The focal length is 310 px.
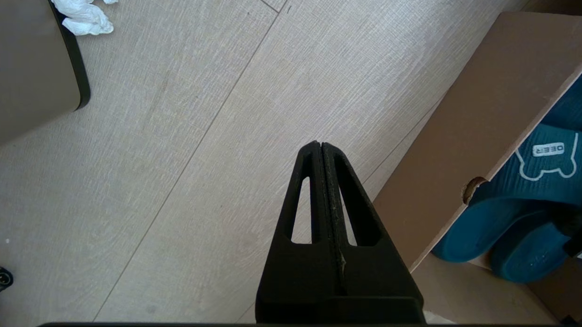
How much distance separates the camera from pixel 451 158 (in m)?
0.32

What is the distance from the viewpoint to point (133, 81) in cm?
33.3

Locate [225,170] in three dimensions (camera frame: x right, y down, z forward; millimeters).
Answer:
(-83, 9, 388)

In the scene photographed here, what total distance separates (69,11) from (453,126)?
0.40 meters

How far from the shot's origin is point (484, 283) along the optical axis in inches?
16.65

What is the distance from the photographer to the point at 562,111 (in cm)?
33.2

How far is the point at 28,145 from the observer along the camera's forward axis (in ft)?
1.21

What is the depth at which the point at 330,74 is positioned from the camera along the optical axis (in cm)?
33.4

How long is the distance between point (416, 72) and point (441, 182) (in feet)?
0.41

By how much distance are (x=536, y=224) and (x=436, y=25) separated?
0.30m

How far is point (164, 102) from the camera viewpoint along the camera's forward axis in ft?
1.13

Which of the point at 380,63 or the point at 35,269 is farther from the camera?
the point at 35,269

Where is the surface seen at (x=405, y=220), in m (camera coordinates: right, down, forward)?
(0.133, 0.066, 0.350)

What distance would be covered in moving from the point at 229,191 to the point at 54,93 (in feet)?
0.69

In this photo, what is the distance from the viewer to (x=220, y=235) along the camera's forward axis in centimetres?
43.9
